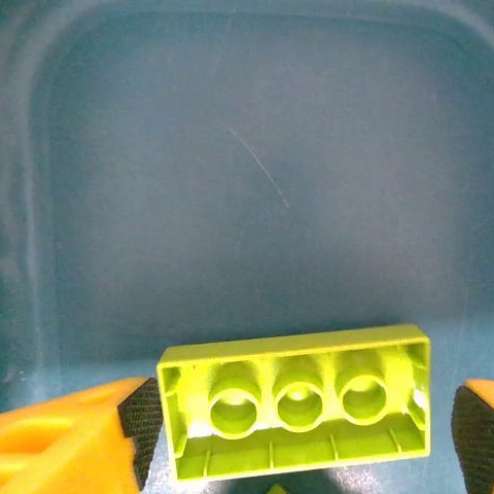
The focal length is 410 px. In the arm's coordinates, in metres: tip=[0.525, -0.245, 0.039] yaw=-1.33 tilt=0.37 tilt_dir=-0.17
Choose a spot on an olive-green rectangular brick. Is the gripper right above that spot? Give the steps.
Olive-green rectangular brick: pixel (296, 401)
Spot straight below the gripper: (305, 392)
Gap right in the image ≈ -0.001 m
Gap up in the image ≈ -0.006 m
Image right, in the arm's axes = (cos(yaw), sin(yaw)) = (cos(-1.33), sin(-1.33)) = (0.238, -0.971)
Image up, in the arm's axes = (-sin(yaw), cos(yaw)) = (0.971, 0.238)
Move = gap right · image right + gap up · image up = -0.001 · (0.238, -0.971) + (-0.006) · (0.971, 0.238) = (-0.006, 0.000) m
Goal = tip + move = (0.525, -0.245) + (-0.006, 0.000) = (0.519, -0.245) m
Distance to move = √((-0.006)² + 0.000²) = 0.006 m
Lined up (within 0.02 m)? 0.006 < 0.02, so yes
